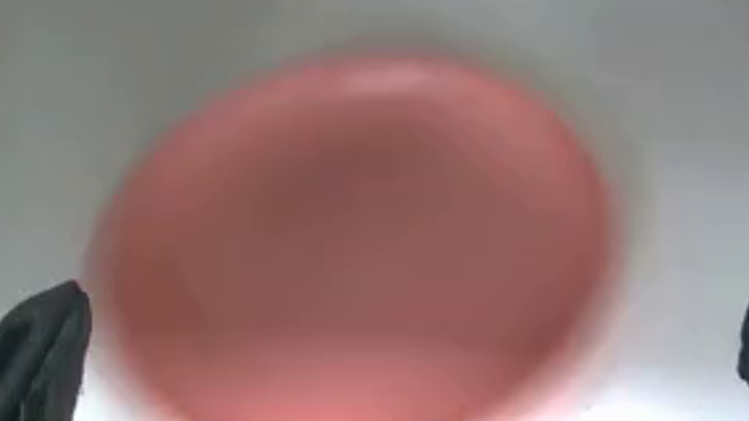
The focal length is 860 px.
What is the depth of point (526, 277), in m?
0.268
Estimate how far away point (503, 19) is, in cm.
33.2
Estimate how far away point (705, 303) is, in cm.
25.1
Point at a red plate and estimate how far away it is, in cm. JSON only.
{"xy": [353, 253], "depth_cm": 28.4}
